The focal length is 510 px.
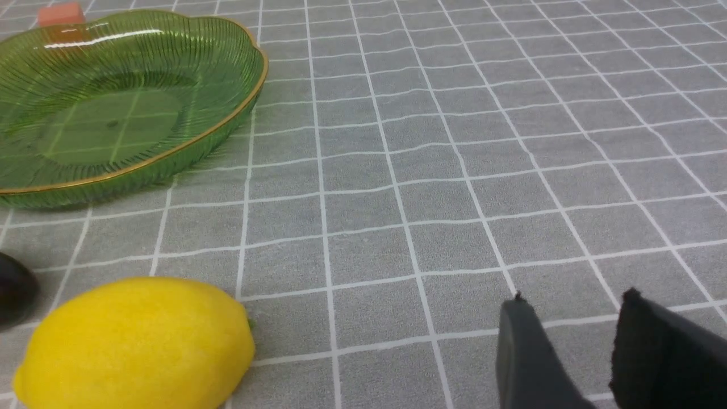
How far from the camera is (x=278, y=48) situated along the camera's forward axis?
485 millimetres

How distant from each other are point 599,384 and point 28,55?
0.470 meters

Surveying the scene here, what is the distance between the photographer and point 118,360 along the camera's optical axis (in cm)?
18.2

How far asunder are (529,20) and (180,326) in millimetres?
450

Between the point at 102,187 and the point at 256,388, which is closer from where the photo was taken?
the point at 256,388

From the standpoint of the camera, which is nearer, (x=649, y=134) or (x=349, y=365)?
(x=349, y=365)

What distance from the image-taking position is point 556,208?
310mm

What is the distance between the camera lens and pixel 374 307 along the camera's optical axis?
0.263 m

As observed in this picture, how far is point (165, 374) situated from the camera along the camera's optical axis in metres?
0.186

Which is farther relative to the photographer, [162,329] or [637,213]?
[637,213]

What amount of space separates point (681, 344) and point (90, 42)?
1.607 feet

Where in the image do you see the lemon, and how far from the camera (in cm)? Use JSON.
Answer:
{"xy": [137, 343], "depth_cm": 18.6}

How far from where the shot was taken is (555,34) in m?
0.481

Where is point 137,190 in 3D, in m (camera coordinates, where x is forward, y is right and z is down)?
(0.340, -0.155, -0.015)

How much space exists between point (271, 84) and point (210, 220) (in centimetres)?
16.7

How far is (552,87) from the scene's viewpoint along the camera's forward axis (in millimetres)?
413

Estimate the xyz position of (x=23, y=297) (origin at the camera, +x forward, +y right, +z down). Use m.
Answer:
(0.253, -0.172, 0.041)

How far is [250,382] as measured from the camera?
236 millimetres
